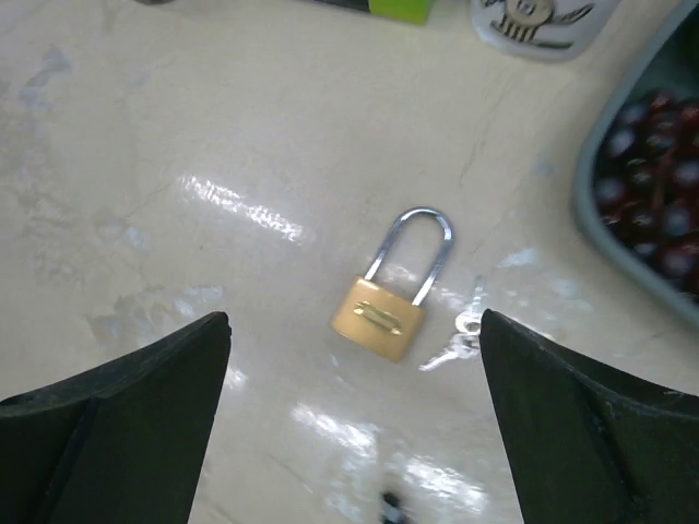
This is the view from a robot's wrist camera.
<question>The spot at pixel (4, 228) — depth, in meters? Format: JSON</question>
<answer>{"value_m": 0.366}</answer>
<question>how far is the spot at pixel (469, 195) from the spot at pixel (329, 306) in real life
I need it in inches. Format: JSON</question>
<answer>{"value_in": 5.4}</answer>
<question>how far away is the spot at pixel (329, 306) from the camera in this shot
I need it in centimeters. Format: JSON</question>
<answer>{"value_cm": 33.3}</answer>
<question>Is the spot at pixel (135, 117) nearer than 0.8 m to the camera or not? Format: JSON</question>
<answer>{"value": true}</answer>
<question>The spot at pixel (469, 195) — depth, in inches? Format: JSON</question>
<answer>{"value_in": 12.9}</answer>
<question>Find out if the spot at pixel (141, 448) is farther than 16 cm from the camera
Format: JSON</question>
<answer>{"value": false}</answer>
